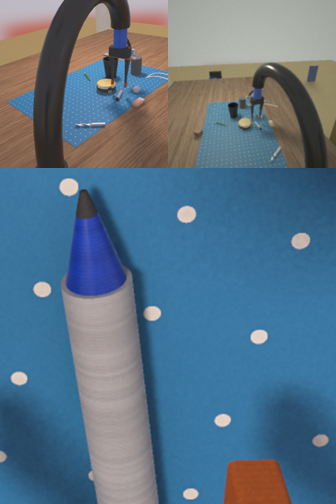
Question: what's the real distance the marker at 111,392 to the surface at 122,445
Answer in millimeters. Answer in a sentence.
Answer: Measured in 3D, the distance from the marker at 111,392 to the surface at 122,445 is 14 millimetres.

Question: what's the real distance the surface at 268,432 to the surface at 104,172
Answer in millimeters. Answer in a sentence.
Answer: Measured in 3D, the distance from the surface at 268,432 to the surface at 104,172 is 72 millimetres.

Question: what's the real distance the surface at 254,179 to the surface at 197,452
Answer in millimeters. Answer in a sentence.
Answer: Measured in 3D, the distance from the surface at 254,179 to the surface at 197,452 is 67 millimetres.

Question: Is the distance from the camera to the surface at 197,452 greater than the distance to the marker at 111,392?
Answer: Yes.

